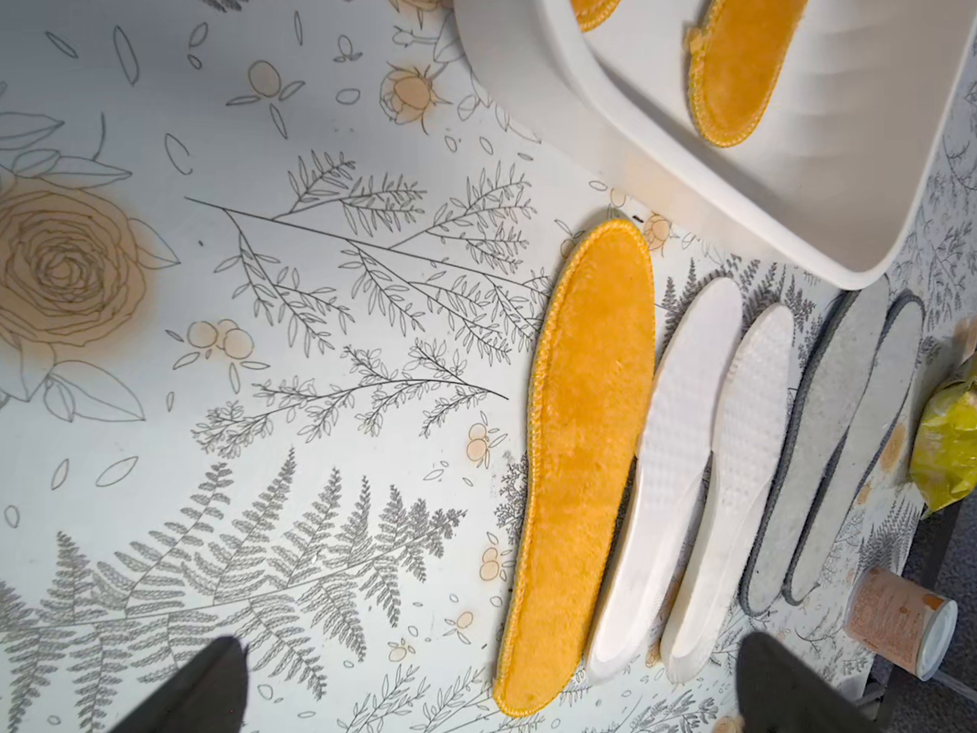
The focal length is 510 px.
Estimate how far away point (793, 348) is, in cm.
34.7
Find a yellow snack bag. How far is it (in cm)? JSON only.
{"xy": [964, 415], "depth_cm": 44.7}
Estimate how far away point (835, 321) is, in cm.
35.7
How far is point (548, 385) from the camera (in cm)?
22.9
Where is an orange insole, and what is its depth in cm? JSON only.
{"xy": [590, 393], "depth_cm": 24.4}
